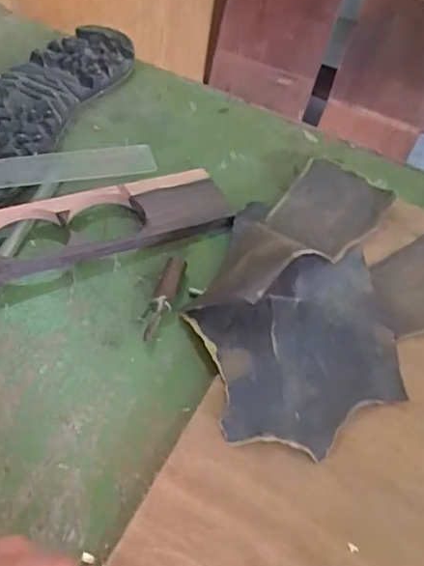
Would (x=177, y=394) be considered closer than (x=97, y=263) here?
Yes

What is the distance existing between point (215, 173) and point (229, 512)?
25.0 centimetres

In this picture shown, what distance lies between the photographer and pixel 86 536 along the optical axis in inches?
9.07

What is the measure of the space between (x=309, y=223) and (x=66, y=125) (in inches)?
7.81

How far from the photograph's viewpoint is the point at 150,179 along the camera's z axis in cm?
37.5

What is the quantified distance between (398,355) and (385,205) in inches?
4.84

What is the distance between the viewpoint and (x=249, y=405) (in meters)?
0.264

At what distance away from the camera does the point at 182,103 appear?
467 millimetres

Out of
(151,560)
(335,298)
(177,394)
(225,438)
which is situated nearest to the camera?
(151,560)

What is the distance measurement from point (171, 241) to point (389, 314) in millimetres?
139

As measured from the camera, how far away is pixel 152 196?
1.214ft

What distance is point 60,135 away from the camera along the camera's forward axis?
1.310 ft

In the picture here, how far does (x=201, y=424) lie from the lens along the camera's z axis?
0.850ft

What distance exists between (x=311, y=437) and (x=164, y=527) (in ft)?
0.266

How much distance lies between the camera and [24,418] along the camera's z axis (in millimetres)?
261

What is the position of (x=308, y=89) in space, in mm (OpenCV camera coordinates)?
(419, -854, 2483)

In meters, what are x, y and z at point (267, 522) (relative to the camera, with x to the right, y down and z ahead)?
(0.023, 0.103, 0.234)

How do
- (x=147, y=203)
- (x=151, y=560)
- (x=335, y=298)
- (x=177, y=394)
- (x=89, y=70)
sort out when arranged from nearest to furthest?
1. (x=151, y=560)
2. (x=177, y=394)
3. (x=335, y=298)
4. (x=147, y=203)
5. (x=89, y=70)

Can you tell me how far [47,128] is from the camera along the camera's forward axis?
0.389 m

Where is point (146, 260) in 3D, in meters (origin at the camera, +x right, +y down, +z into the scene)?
(-0.042, -0.014, 0.342)

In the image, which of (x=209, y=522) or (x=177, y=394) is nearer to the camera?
(x=209, y=522)

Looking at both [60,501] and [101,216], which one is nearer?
[60,501]

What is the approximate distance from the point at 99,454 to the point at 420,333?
0.621 feet
